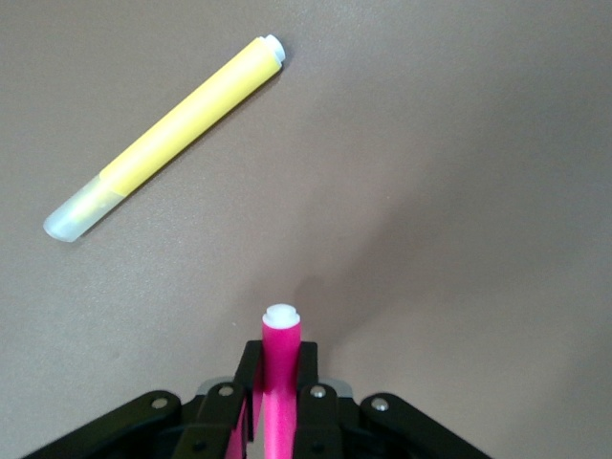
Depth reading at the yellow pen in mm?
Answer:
That's 156 millimeters.
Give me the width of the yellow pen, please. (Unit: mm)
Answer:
It measures about 15 millimeters.
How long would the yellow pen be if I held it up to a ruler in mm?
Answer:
I'd guess 134 millimeters.
